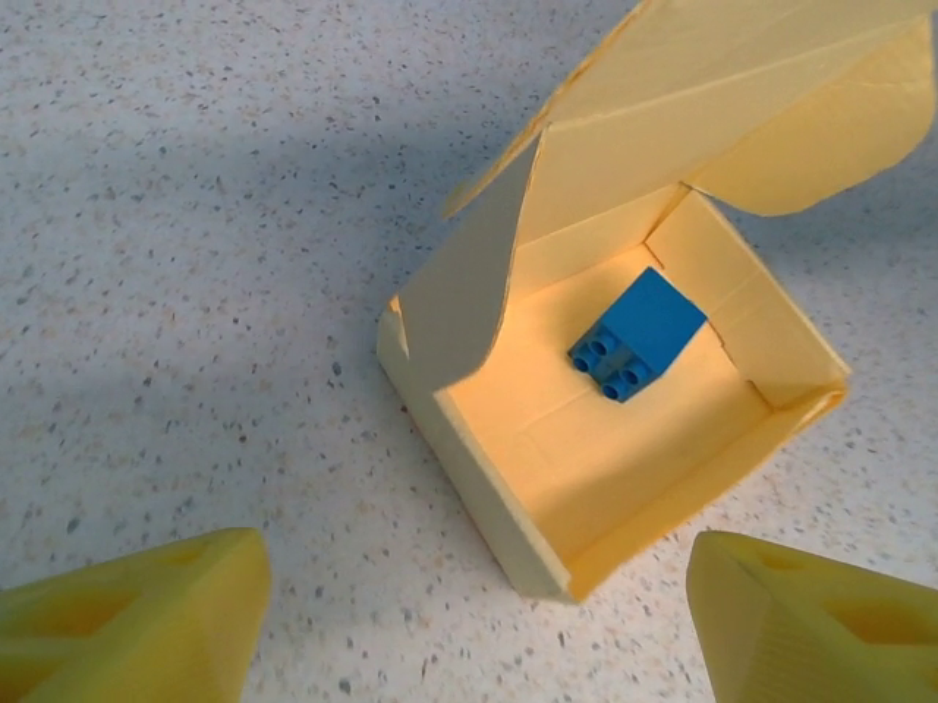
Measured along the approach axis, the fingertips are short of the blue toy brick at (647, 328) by 13.1 cm.
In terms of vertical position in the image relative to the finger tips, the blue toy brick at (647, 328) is further up.
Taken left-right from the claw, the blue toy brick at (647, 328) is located 6.4 cm to the right.
